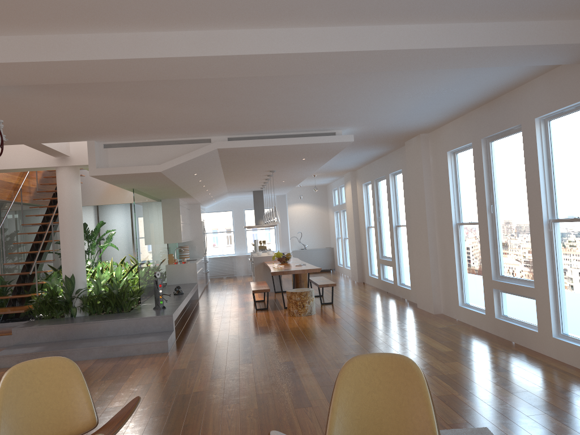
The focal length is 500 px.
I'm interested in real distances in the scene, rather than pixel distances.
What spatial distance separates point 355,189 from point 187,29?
9.23 meters

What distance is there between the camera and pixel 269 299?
33.7 feet

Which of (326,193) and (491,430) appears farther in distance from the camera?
(326,193)

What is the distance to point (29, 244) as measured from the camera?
9.89 m

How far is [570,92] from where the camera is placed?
171 inches

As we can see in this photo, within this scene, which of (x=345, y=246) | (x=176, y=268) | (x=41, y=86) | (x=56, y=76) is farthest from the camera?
(x=345, y=246)

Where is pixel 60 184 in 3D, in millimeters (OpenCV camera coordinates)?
(-3362, -486, 7372)

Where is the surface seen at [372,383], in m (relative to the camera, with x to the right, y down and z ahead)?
(0.43, 0.86, 2.60)

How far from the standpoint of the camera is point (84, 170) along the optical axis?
11528 mm

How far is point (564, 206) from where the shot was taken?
472cm

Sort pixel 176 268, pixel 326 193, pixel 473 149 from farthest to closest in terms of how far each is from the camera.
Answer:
pixel 326 193, pixel 176 268, pixel 473 149

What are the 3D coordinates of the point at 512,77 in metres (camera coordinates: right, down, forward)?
(2.11, -1.32, 4.76)

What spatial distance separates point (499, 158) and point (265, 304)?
541cm

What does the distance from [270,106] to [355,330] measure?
327 cm

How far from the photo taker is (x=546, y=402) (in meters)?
3.75

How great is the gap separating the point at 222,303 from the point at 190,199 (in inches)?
109

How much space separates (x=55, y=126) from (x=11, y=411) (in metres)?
3.42

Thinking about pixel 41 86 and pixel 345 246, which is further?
pixel 345 246

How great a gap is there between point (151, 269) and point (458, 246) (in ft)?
18.1

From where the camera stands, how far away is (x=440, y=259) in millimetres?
7426

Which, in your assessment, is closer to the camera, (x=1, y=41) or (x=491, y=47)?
(x=1, y=41)

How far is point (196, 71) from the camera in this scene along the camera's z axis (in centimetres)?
367

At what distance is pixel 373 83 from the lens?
461cm
